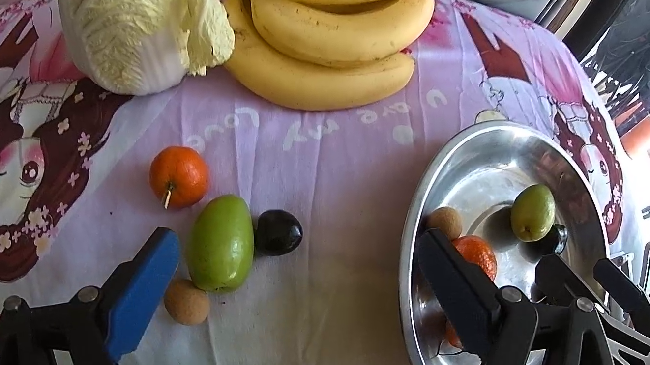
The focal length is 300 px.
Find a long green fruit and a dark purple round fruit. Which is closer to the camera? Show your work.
Long green fruit: at (221, 243), depth ~ 14.4 cm
Dark purple round fruit: at (277, 232), depth ~ 16.4 cm
Compare the depths: 14.4 < 16.4
Closer to the camera: long green fruit
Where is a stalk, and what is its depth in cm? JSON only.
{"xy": [168, 195], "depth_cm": 15.6}
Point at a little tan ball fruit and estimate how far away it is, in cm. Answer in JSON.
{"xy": [187, 302], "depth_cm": 13.9}
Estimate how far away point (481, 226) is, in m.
0.193
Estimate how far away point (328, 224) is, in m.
0.185
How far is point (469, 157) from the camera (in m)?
0.199
